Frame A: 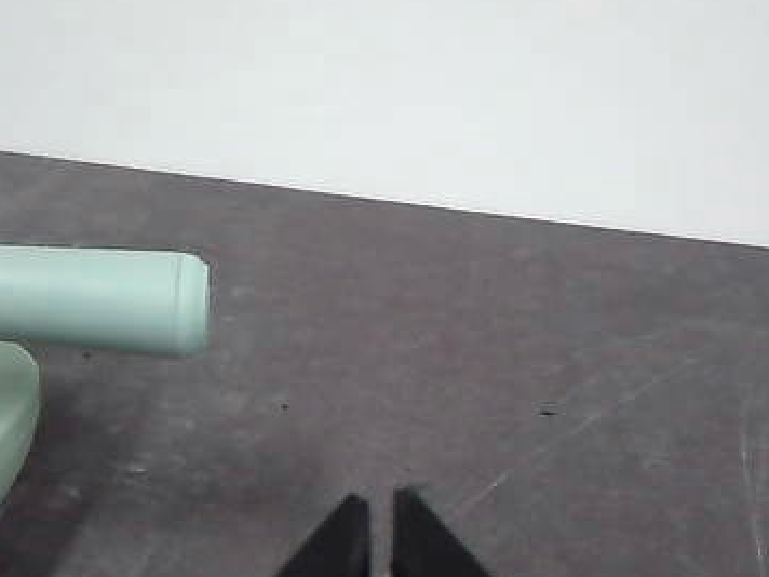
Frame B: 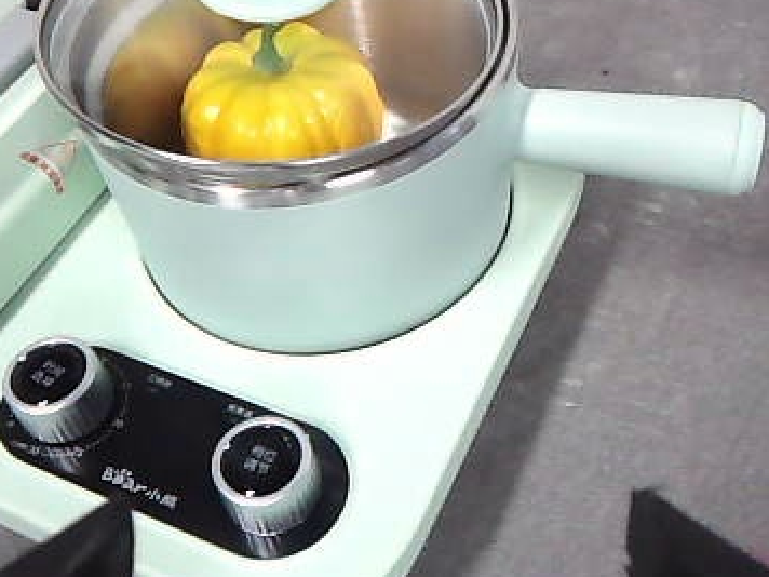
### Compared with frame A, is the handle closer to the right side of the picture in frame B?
yes

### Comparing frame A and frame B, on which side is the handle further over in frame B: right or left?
right

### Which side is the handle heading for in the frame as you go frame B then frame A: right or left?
left

